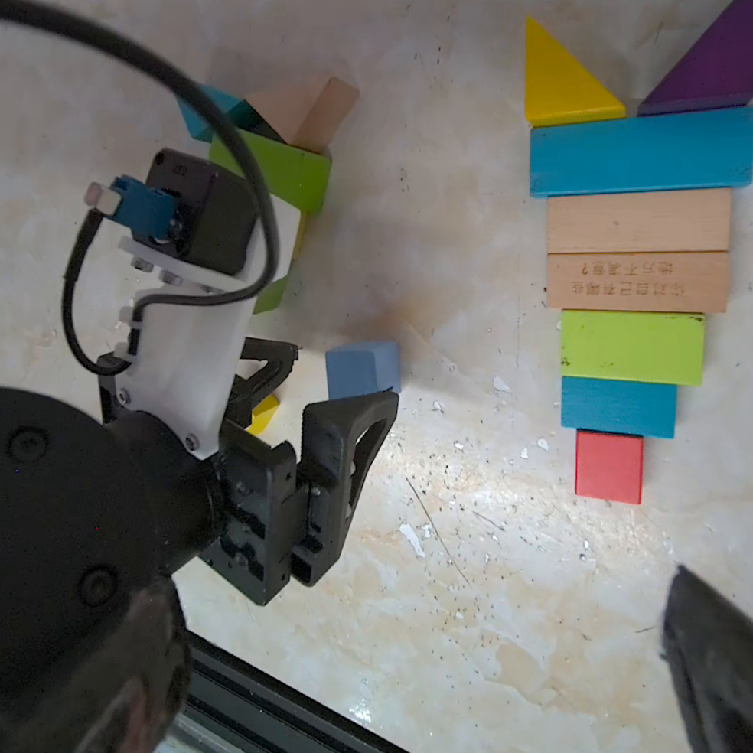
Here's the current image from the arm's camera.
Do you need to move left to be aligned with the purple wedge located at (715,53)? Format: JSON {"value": false}
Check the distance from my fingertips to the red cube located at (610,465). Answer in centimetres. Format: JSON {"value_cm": 17.5}
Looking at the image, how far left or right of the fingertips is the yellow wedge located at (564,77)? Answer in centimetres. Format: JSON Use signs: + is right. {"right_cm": 6.0}
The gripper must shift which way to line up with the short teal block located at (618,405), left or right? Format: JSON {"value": "right"}
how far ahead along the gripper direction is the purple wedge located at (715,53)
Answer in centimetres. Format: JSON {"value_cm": 16.0}
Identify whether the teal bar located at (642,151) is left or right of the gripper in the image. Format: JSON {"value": "right"}
